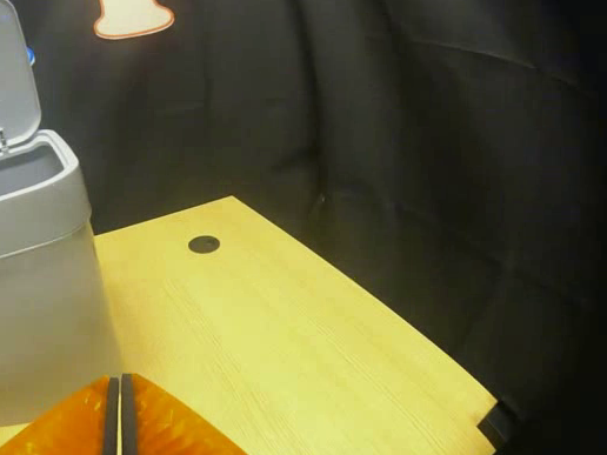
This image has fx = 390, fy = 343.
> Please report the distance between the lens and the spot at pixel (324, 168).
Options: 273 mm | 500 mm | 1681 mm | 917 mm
917 mm
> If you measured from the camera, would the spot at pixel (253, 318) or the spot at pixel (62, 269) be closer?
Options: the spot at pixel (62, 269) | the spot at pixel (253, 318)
the spot at pixel (62, 269)
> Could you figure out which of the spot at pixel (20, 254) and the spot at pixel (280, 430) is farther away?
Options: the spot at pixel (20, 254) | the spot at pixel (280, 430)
the spot at pixel (280, 430)
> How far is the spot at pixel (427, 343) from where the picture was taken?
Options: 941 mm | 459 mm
459 mm
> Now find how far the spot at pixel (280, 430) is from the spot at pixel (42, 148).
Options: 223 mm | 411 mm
411 mm
